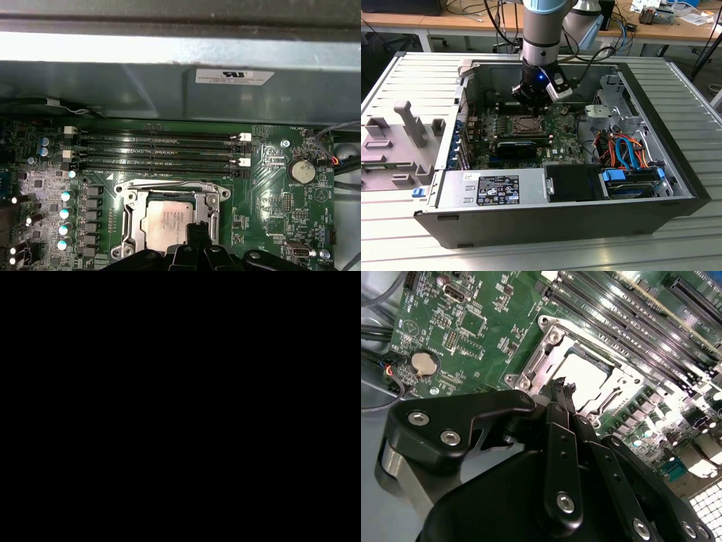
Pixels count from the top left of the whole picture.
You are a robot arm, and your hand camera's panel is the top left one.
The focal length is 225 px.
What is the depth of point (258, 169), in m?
0.198
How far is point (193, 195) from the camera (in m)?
0.194
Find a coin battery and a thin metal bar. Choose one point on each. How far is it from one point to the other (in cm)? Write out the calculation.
Coin battery: at (302, 170), depth ≈ 19.1 cm
Thin metal bar: at (169, 184), depth ≈ 19.5 cm
Difference in the image plane ≈ 11.5 cm
Depth difference = 19.5 - 19.1 = 0.4 cm
Total distance = √(difference in the image plane² + depth difference²) = √(11.5² + 0.4²) = 11.5 cm
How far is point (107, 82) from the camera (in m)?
0.113
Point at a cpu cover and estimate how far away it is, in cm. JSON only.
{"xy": [210, 199], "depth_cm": 19.1}
